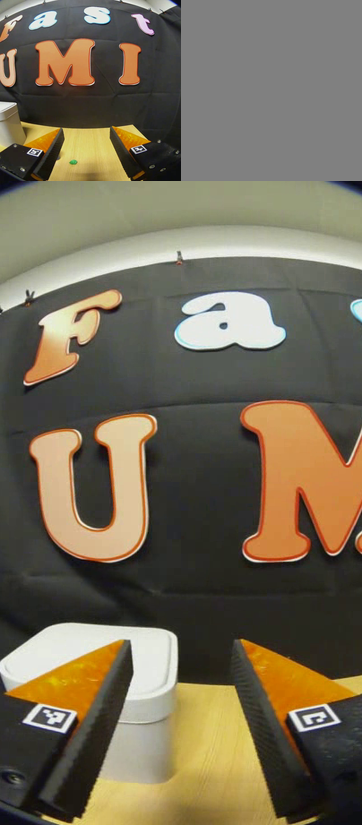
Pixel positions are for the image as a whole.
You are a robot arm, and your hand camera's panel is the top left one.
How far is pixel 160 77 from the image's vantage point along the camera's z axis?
0.562 meters

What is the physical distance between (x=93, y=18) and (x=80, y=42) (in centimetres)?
25.4

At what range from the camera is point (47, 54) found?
45.6cm

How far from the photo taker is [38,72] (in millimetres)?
482

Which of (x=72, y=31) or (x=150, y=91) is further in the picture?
(x=150, y=91)

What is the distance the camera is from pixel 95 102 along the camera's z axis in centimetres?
57.1

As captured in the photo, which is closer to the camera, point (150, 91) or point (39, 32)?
point (39, 32)

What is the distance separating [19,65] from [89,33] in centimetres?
50.4

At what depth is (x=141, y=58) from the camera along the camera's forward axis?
523mm

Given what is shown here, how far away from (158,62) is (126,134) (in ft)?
2.292

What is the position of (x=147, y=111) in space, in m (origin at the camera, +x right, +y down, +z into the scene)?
(0.447, 0.189, 0.621)

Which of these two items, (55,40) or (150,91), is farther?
(150,91)

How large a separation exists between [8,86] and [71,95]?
1.608ft

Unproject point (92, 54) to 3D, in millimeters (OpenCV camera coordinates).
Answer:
(13, -227, 489)

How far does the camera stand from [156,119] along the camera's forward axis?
626 millimetres

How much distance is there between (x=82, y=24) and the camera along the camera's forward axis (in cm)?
44.8

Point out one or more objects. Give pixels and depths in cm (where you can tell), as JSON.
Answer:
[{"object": "small green crumpled paper", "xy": [72, 162]}, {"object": "bin", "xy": [2, 122]}, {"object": "wooden table", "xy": [94, 143], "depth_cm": 47.0}]

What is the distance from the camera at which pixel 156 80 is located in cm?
56.6
